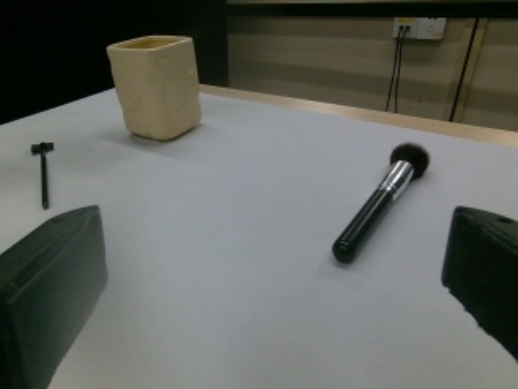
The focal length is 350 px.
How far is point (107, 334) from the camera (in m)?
0.204
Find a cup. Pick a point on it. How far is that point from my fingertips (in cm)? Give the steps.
Where the fingertips would meet: at (270, 214), depth ≈ 11.2 cm
Cup: at (152, 62), depth ≈ 37.7 cm
Ahead = object depth - fingertip depth = 37.7 - 11.2 = 26.5 cm
Right of the fingertips ≈ -10.5 cm
Down from the fingertips ≈ -14.8 cm
Total distance = √(ahead² + right² + down²) = √(26.5² + (-10.5)² + (-14.8)²) = 32.1 cm
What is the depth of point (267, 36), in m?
1.588
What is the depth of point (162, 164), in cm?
38.2
